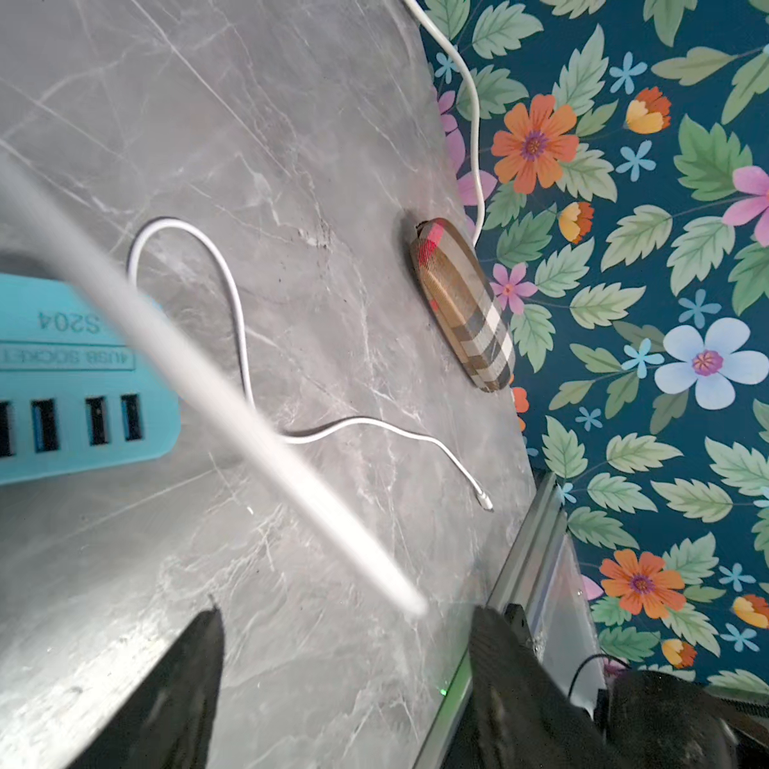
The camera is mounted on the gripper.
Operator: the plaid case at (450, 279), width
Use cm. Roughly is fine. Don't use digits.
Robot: Five centimetres
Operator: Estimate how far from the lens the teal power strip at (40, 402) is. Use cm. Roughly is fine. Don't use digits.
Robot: Eleven centimetres
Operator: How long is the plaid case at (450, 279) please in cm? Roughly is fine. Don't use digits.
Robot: Sixteen centimetres
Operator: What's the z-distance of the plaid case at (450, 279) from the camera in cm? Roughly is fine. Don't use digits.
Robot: Thirty-three centimetres
